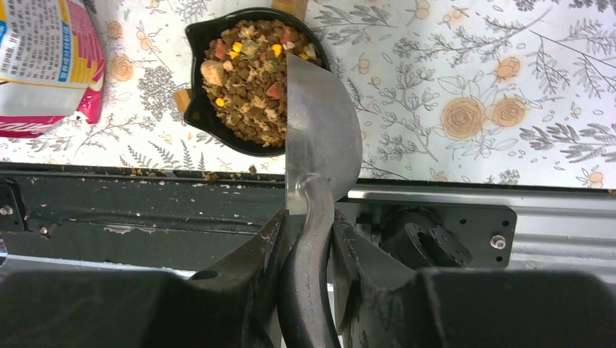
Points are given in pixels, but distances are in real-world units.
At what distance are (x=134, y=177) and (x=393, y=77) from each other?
0.325 m

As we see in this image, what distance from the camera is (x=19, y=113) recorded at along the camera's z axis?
0.859 feet

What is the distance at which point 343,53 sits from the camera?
0.304 meters

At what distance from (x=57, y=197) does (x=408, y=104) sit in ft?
1.506

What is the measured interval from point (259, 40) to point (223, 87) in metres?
0.053

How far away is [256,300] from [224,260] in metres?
0.022

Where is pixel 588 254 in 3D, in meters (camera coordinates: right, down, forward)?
(0.282, 0.078, 0.315)

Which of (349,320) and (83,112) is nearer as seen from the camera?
(349,320)

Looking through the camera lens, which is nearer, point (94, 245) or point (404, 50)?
point (404, 50)

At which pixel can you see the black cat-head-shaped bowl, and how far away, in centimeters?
(192, 112), 27.6 centimeters

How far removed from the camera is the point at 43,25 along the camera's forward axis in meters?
0.249

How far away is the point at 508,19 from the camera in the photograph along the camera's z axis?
0.892ft

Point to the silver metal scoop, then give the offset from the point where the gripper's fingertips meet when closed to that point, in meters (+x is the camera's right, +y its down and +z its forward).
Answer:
(323, 138), offset (0.007, -0.037, 0.001)

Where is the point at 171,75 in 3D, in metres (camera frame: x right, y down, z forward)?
(-0.152, -0.112, 0.340)

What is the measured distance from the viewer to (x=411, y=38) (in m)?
0.289

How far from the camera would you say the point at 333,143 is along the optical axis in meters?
0.152

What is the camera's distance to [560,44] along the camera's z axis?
0.887 feet

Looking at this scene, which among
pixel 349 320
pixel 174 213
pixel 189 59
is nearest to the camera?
pixel 349 320

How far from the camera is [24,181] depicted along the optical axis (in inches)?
16.43
